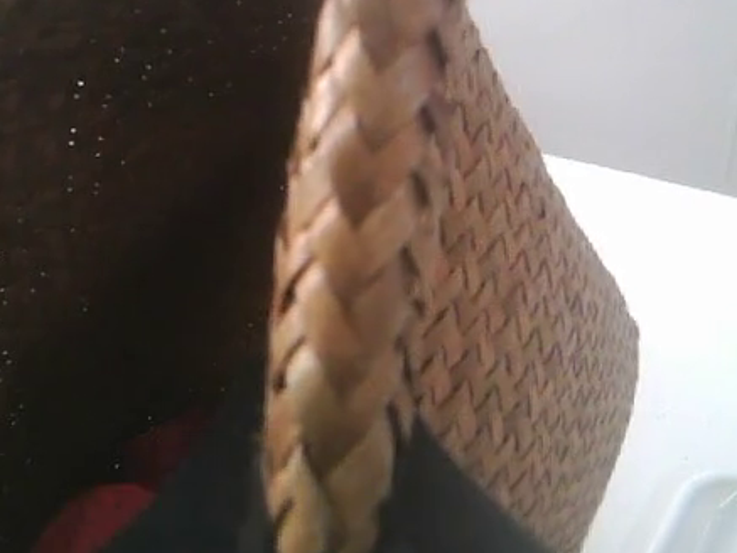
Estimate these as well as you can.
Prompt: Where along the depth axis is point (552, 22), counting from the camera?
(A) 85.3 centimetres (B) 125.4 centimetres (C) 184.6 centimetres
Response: A

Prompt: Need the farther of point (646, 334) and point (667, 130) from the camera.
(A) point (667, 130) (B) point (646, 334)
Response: A

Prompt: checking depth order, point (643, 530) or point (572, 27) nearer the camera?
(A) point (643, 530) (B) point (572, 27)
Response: A

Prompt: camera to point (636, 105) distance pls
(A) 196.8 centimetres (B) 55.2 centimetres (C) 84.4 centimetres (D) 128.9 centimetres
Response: C

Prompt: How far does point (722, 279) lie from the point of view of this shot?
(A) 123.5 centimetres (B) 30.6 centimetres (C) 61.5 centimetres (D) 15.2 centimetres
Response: C

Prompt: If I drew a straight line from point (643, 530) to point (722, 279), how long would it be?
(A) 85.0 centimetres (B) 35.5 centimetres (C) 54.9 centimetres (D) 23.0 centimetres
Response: D

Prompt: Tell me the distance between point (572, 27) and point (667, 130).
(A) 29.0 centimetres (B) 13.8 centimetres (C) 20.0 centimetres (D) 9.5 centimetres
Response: B

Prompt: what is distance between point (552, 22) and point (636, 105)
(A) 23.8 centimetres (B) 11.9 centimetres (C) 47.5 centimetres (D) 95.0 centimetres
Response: B

